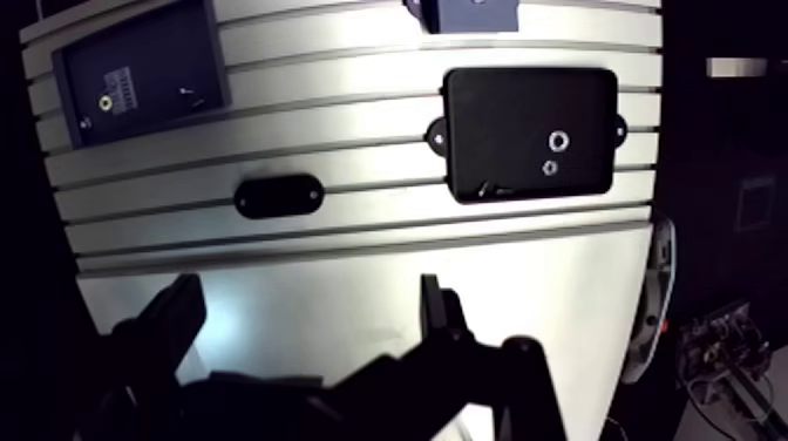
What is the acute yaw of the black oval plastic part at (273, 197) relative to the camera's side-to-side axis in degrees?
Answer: 4 deg.
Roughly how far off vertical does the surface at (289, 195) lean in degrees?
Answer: 73 deg.
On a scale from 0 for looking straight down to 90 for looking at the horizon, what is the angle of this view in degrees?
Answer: 21 deg.
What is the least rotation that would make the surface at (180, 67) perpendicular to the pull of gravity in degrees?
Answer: 2 deg.
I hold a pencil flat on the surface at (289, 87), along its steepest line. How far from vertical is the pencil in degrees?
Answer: 90 deg.
